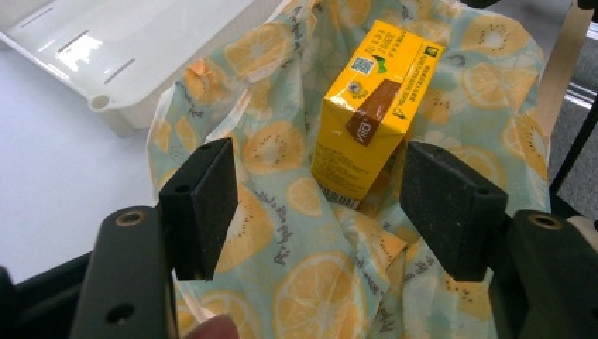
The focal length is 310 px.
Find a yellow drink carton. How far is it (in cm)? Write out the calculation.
Pixel: (374, 95)
Endpoints: (326, 93), (404, 133)
Size in the image = √((404 − 326)² + (133 − 93)²) = 88 px
Actual size ≈ 3.9 cm
Distance from the camera = focal length × actual size ÷ size in the image = 310 × 3.9 ÷ 88 = 13.7 cm
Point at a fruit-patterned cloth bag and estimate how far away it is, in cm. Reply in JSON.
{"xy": [330, 273], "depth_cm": 13.9}
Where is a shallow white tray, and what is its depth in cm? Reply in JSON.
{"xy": [117, 47], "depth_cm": 28.8}
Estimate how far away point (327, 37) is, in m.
0.227
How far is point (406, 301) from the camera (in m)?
0.141
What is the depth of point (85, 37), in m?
0.292
